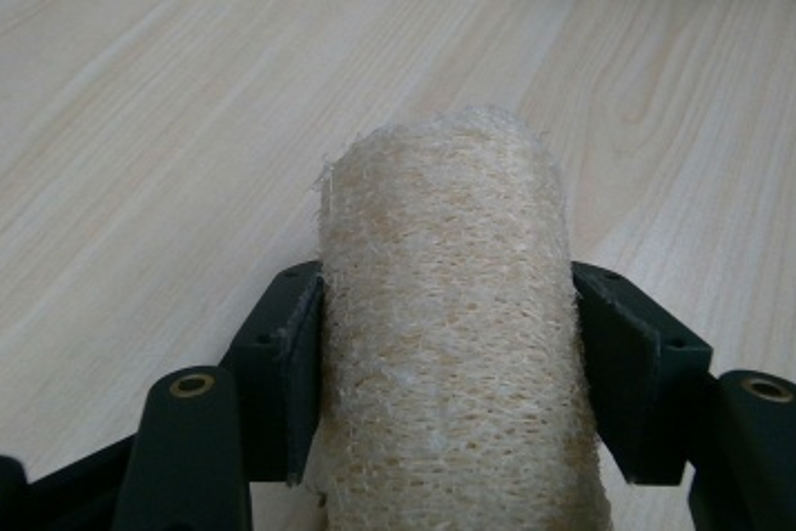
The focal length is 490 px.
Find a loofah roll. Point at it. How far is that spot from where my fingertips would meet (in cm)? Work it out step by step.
Where the fingertips would meet: pixel (445, 300), depth ≈ 11.4 cm
Loofah roll: pixel (458, 445), depth ≈ 5.9 cm
Forward = object depth - fingertip depth = 5.9 - 11.4 = -5.5 cm
Right of the fingertips ≈ -0.3 cm
Down from the fingertips ≈ 1.4 cm
Total distance = √(forward² + right² + down²) = √((-5.5)² + (-0.3)² + 1.4²) = 5.7 cm
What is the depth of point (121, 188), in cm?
13.5
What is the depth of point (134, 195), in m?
0.135
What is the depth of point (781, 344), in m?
0.137
